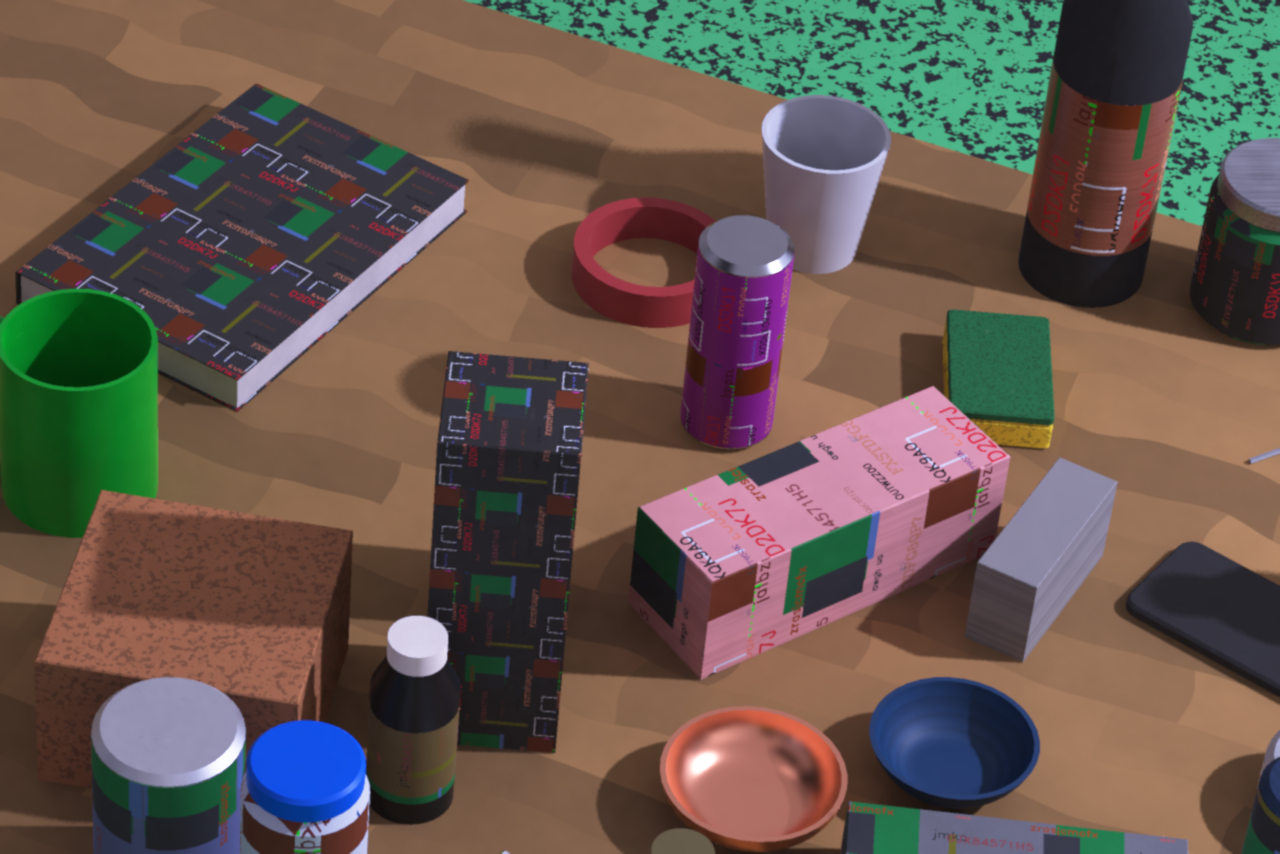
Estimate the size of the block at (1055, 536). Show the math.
Actual size ≈ 11.8 cm
Edge pixels: (977, 642), (1102, 475)
Size in pixels = √((1102 − 977)² + (642 − 475)²) = 209 px
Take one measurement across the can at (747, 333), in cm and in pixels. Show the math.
Actual size ≈ 5.3 cm
Edge pixels: (689, 327), (783, 338)
Size in pixels = √((783 − 689)² + (338 − 327)²) = 95 px
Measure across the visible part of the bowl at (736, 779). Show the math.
Actual size ≈ 9.5 cm
Edge pixels: (661, 779), (846, 779)
Size in pixels = 846 − 661 = 185 px
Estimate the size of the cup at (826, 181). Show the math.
Actual size ≈ 10.6 cm
Edge pixels: (826, 95), (826, 272)
Size in pixels = 272 − 95 = 177 px
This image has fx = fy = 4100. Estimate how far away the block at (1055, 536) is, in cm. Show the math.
Distance from the camera = focal length × actual size ÷ size in pixels = 4100 × 11.8 ÷ 209 = 231.5 cm
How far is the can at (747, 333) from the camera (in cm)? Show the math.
Distance from the camera = focal length × actual size ÷ size in pixels = 4100 × 5.3 ÷ 95 = 228.7 cm
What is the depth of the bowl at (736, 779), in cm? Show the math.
Distance from the camera = focal length × actual size ÷ size in pixels = 4100 × 9.5 ÷ 185 = 210.5 cm
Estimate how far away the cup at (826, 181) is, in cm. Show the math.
Distance from the camera = focal length × actual size ÷ size in pixels = 4100 × 10.6 ÷ 177 = 245.5 cm
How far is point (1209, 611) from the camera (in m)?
2.24
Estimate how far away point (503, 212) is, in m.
2.48
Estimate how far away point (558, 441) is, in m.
2.00
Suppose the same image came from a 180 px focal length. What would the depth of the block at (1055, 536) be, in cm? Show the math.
Distance from the camera = focal length × actual size ÷ size in pixels = 180 × 11.8 ÷ 209 = 10.2 cm
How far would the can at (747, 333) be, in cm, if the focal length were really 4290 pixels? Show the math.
Distance from the camera = focal length × actual size ÷ size in pixels = 4290 × 5.3 ÷ 95 = 239.3 cm
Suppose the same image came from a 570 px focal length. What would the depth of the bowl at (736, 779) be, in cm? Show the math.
Distance from the camera = focal length × actual size ÷ size in pixels = 570 × 9.5 ÷ 185 = 29.3 cm
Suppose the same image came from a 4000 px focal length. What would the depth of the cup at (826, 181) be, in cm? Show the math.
Distance from the camera = focal length × actual size ÷ size in pixels = 4000 × 10.6 ÷ 177 = 239.5 cm
